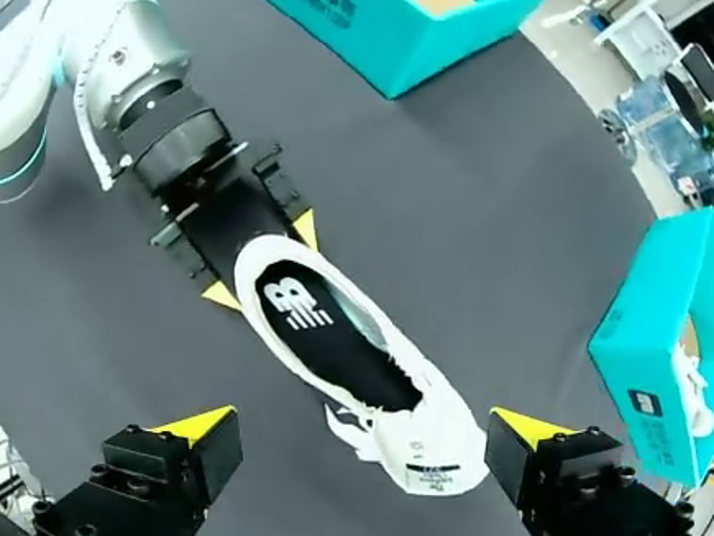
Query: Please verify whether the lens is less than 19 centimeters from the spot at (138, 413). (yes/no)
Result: no
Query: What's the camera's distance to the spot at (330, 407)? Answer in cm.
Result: 31.0 centimeters
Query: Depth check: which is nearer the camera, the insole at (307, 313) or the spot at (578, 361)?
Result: the insole at (307, 313)
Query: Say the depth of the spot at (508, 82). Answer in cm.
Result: 40.7 centimeters
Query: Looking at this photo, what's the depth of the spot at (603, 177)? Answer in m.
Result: 0.424 meters
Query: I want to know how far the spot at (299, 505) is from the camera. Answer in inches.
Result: 11.7 inches
